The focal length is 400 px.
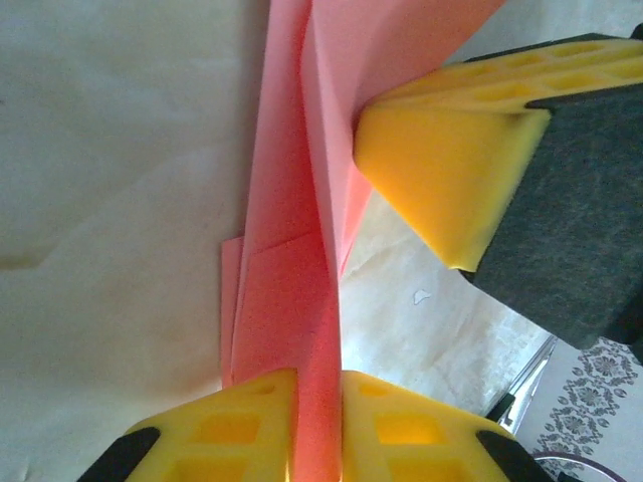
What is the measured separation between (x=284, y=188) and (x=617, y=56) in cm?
7.6

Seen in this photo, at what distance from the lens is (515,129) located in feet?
0.21

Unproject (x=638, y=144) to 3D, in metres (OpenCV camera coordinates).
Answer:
(0.053, -0.016, 0.064)

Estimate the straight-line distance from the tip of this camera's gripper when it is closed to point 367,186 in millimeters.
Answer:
52

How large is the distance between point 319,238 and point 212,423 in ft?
0.15

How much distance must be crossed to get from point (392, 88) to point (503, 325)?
0.860 ft

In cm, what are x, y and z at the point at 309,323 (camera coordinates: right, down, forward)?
(-0.1, 2.0, 10.0)

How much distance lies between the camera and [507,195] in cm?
7.1

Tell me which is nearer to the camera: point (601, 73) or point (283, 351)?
point (601, 73)

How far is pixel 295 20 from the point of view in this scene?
71 millimetres

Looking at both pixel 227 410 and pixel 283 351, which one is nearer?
pixel 227 410

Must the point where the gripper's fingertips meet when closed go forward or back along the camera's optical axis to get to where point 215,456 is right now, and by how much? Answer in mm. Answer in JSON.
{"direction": "back", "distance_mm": 36}

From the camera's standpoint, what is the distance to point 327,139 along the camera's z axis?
8.5 cm

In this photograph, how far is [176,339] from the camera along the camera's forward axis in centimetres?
8.1

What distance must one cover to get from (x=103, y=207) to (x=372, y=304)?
0.312 feet

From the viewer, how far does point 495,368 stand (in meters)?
0.34

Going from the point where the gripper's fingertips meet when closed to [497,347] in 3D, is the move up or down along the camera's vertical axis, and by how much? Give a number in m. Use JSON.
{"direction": "down", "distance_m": 0.049}

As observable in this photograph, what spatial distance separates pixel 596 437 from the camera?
1.945ft

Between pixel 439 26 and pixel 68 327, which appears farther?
pixel 439 26

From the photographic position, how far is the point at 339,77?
0.08m

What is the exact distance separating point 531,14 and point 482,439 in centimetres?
14.8

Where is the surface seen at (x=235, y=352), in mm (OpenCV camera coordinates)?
(-19, 25, 92)

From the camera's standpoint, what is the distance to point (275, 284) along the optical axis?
91 millimetres

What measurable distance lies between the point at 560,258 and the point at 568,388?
673mm

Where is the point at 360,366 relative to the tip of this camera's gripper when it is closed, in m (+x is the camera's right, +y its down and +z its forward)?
(0.016, 0.011, 0.054)
